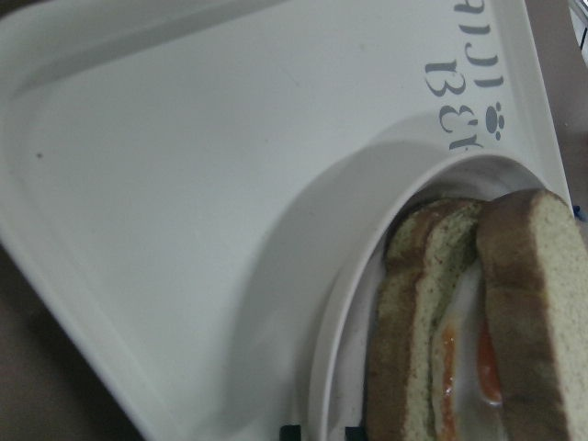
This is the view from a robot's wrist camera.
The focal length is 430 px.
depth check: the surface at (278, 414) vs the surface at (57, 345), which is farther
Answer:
surface at (278, 414)
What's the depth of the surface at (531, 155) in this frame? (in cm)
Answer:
26.3
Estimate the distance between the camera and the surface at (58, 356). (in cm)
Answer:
11.7
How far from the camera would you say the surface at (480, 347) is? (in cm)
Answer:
16.6
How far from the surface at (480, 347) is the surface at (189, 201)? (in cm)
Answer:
12.3
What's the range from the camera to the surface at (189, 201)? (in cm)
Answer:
13.7
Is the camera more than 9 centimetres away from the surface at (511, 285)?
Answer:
yep
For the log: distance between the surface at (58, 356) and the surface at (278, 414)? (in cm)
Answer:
8.0
